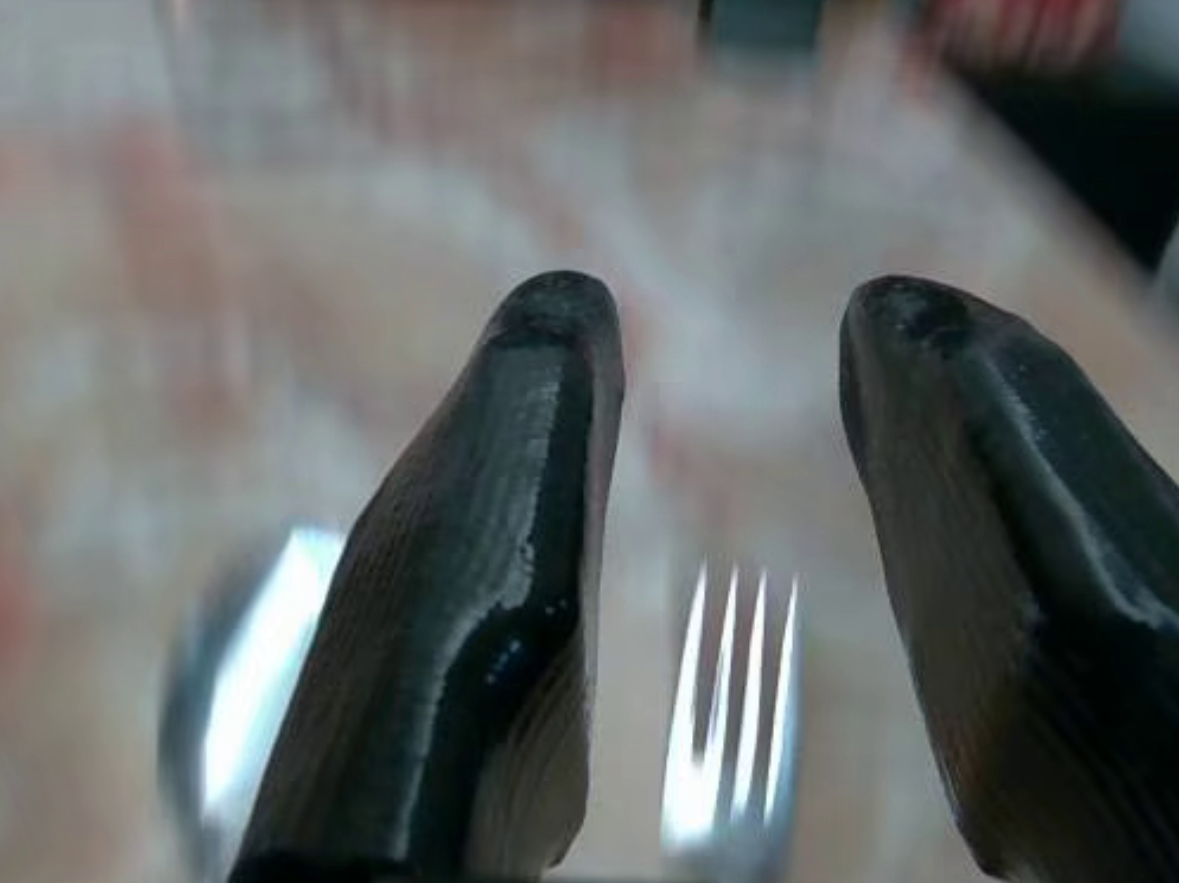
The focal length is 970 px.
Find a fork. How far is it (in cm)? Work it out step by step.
Pixel: (731, 739)
Opposite edges: (670, 732), (797, 747)
Span in the image = √((797 - 670)² + (747 - 732)²) = 128 px
Actual span ≈ 2.4 cm
Depth = focal length · actual span / span in the image = 970 · 2.4 / 128 = 18.2 cm
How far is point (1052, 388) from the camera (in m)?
0.069
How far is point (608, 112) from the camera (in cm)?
45.4
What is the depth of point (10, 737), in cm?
17.3
